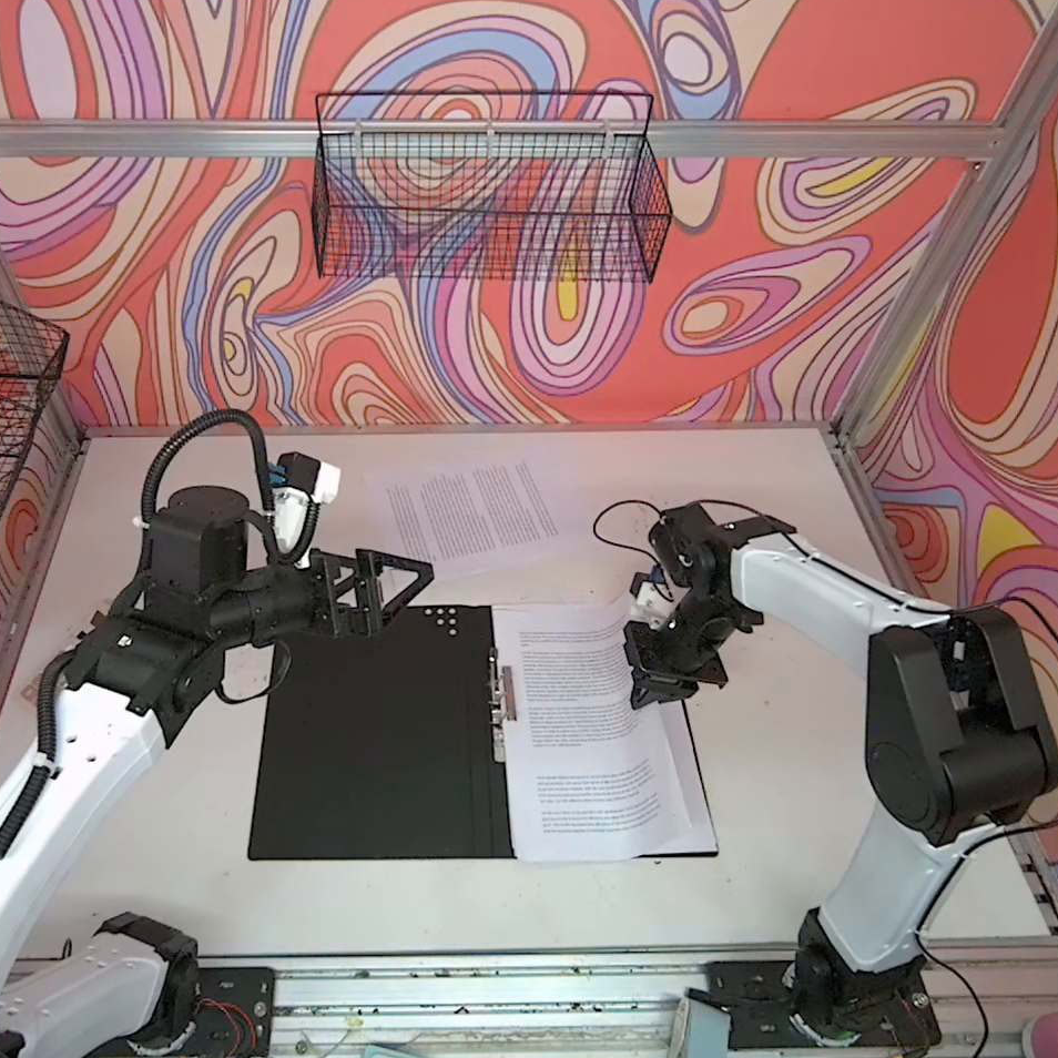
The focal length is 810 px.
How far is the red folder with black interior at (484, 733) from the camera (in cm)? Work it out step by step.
Real size ≈ 30.2 cm
Edges: (484, 606), (484, 860)
Size in the image = 860 - 606 = 254 px
Depth = focal length × real size / size in the image = 810 × 30.2 / 254 = 96.3 cm
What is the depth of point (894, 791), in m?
0.53
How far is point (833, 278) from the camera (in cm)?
110.0
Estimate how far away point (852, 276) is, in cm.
108.8
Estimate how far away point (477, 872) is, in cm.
84.0
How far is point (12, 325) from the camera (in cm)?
86.1
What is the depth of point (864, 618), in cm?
55.7
